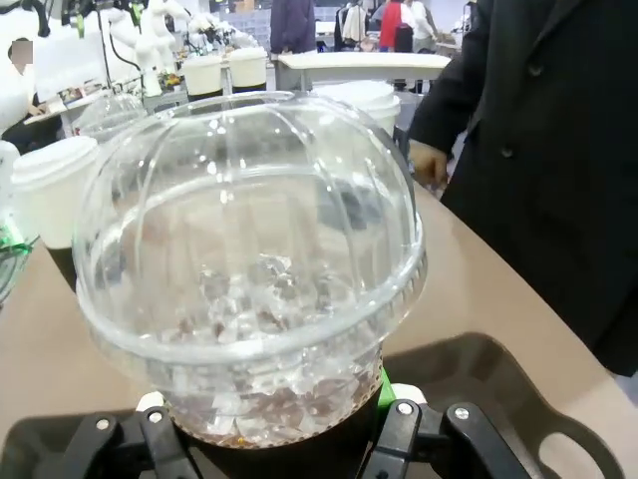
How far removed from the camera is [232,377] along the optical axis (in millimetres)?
75

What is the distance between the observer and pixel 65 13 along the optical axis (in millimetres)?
365

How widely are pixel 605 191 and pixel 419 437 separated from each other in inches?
14.17

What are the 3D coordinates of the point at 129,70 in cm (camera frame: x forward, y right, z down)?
(218.5, -140.7, -132.0)

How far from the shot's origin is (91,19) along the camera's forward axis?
69.68 inches

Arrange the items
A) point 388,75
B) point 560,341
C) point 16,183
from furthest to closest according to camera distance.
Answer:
1. point 388,75
2. point 560,341
3. point 16,183

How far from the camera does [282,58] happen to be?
207.5 centimetres

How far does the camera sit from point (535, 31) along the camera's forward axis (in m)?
0.306

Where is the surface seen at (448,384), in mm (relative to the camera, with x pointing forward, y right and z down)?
(244, 95, 100)

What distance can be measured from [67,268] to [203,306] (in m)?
0.284

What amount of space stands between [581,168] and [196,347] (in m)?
0.405

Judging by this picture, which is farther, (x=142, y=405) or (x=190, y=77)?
(x=190, y=77)

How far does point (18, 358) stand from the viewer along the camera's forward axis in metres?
0.262

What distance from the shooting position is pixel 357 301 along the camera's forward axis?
0.083 meters

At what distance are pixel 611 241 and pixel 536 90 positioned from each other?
190mm

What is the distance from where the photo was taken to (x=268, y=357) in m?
0.075

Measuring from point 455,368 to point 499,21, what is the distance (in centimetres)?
41.1

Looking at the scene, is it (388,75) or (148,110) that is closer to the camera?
(388,75)

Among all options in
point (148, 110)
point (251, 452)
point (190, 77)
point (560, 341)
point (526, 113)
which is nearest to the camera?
point (251, 452)

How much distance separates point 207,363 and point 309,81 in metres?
2.056

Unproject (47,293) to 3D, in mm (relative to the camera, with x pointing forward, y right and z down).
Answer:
(344, -325, 53)

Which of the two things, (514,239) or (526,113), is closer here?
(526,113)

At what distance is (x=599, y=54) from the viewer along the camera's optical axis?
24.9 centimetres
